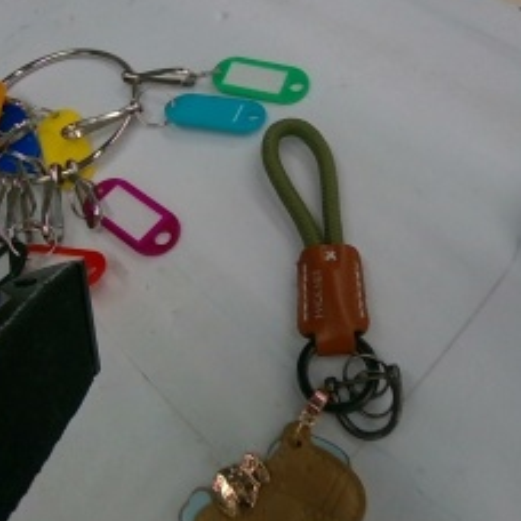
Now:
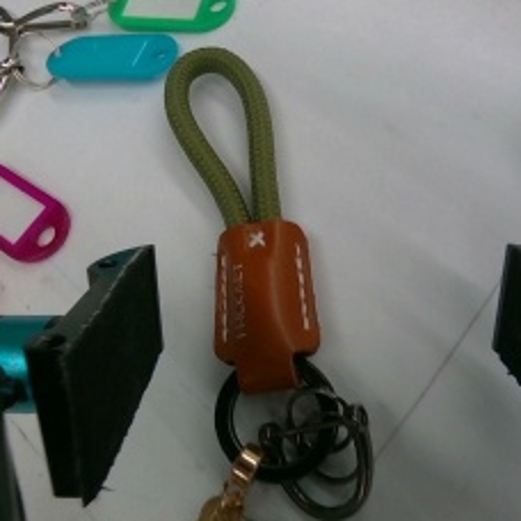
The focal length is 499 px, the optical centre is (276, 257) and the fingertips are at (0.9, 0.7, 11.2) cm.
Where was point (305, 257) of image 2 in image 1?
[360, 271]
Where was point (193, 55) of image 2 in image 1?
[283, 123]
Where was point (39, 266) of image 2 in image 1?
[157, 259]
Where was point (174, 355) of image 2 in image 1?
[261, 330]
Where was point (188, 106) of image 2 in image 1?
[279, 158]
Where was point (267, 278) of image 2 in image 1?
[337, 281]
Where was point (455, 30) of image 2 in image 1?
[465, 130]
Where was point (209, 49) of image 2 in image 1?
[295, 120]
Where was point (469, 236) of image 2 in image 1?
[467, 269]
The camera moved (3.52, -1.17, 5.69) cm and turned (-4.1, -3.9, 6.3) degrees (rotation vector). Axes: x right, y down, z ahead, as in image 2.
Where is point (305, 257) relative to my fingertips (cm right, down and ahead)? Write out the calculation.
Match in image 1: (360, 271)
Lens distortion: small
Corrected for the turn = (360, 271) rotated by (4.1, 3.9, -6.3) degrees = (395, 224)
Disparity in x = 395 − 305 = 90 px
Pixels from centre = 395 − 276 = 119 px
Depth = (focal length × move right − pixels from centre × move ahead) / disparity = (499 × 3.52 − 119 × 5.69) / 90 = (1756.48 − 677.11) / 90 = 1079.37 / 90 = 12.0 cm
Right of the camera = (x − centre x) × depth / focal length = (305 − 276) × 12.0 / 499 = 0.7 cm
Down from the camera = (y − centre y) × depth / focal length = (257 − 257) × 12.0 / 499 = 0.0 cm
From the fingertips = (right, down, depth) − fingertips = (0.7, 0.0, 12.0) − (0.9, 0.7, 11.2) = (-0.2, -0.7, 0.8) cm
Would the fingertips close on that exact spot? maybe
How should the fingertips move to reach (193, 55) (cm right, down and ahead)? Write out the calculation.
Match in image 1: (283, 123)
Lens distortion: small
Corrected for the turn = (283, 123) rotated by (4.1, 3.9, -6.3) degrees = (300, 82)
Disparity in x = 300 − 193 = 107 px
Pixels from centre = 300 − 276 = 24 px
Depth = (focal length × move right − pixels from centre × move ahead) / disparity = (499 × 3.52 − 24 × 5.69) / 107 = (1756.48 − 136.56) / 107 = 1619.92 / 107 = 15.1 cm
Right of the camera = (x − centre x) × depth / focal length = (193 − 276) × 15.1 / 499 = -2.5 cm
Down from the camera = (y − centre y) × depth / focal length = (55 − 257) × 15.1 / 499 = -6.1 cm
From the fingertips = (right, down, depth) − fingertips = (-2.5, -6.1, 15.1) − (0.9, 0.7, 11.2) = (-3.4, -6.8, 3.9) cm
Would the fingertips close on that exact spot? no
